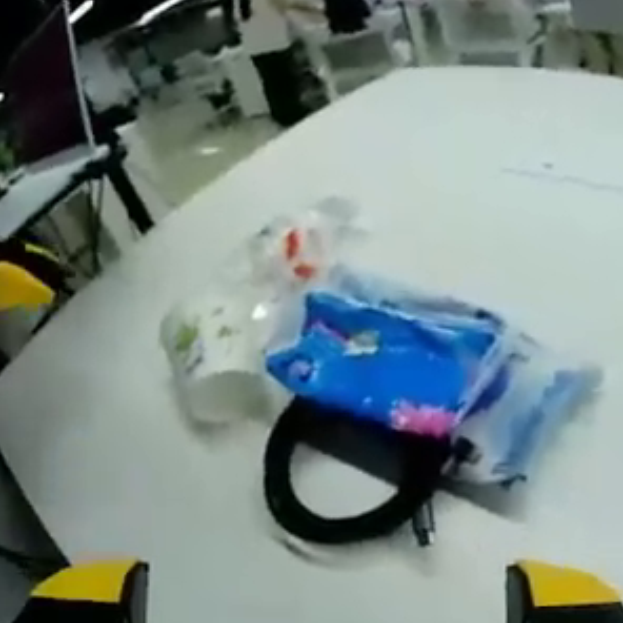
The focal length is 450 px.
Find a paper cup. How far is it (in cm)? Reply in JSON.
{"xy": [207, 335], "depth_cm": 30.3}
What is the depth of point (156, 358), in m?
0.408
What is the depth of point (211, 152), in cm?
332.0
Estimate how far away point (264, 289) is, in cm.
42.0
